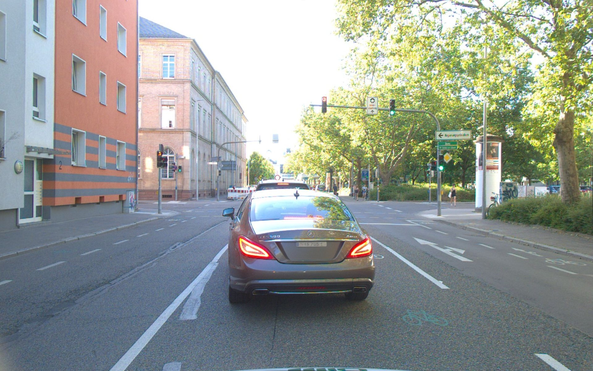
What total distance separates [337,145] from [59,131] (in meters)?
50.4

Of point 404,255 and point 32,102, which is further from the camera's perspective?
point 32,102

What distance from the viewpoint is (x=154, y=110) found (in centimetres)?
4409

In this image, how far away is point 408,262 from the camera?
10.1 metres

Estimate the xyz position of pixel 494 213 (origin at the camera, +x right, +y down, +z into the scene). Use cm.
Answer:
(850, 132, 2202)

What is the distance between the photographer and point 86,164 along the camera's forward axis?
20.5 m

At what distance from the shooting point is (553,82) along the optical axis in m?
17.0

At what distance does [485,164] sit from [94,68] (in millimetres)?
20787

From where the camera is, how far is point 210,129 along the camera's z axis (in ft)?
183

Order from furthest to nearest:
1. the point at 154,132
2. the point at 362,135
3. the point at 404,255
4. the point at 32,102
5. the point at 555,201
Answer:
the point at 362,135 → the point at 154,132 → the point at 555,201 → the point at 32,102 → the point at 404,255

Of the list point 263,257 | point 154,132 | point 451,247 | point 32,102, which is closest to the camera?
point 263,257

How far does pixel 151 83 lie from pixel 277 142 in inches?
492

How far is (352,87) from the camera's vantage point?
4801cm

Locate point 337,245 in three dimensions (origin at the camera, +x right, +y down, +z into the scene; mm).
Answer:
(404, 678, 5652)

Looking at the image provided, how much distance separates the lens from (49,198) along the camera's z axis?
17.8 metres

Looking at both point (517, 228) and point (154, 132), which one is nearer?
point (517, 228)

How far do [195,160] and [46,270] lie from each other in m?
38.2

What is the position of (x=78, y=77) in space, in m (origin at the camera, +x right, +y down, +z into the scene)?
(-9.12, -4.10, 20.42)

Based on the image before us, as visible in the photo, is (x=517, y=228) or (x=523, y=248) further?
(x=517, y=228)

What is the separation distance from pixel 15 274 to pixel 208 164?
129 ft

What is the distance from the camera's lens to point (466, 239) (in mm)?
15350

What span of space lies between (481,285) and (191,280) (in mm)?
4666

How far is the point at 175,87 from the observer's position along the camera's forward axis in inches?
1739
